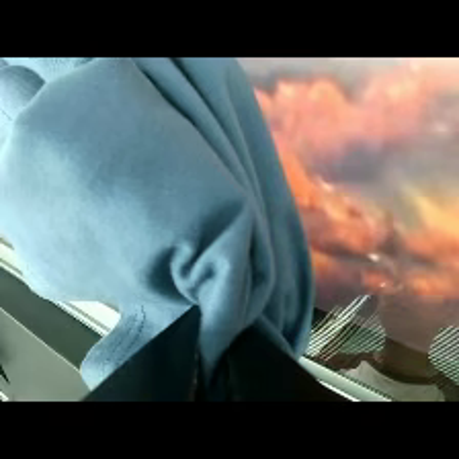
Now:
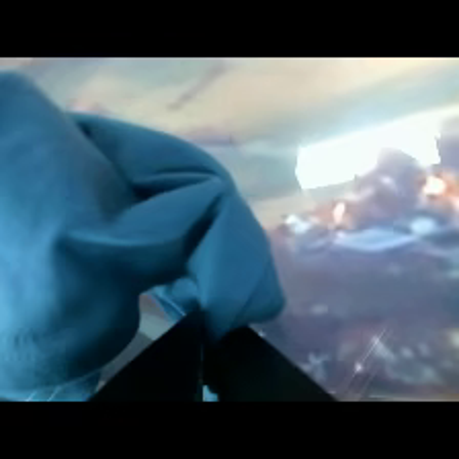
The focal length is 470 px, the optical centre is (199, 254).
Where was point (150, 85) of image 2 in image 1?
out of view
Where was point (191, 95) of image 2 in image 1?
out of view
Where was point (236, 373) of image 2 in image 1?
on the gripper
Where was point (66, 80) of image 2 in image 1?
out of view
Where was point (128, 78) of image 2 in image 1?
out of view
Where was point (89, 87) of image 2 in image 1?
out of view
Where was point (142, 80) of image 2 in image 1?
out of view
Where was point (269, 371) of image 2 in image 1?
on the gripper
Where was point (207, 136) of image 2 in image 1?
out of view
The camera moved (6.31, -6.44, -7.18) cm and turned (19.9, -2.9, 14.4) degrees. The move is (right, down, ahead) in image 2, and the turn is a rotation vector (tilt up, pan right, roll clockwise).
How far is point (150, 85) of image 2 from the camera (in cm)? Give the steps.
In image 1: out of view, so can't triangulate
Depth by eye ≈ 17.5 cm
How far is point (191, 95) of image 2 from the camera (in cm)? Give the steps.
In image 1: out of view, so can't triangulate
Depth by eye ≈ 16.6 cm
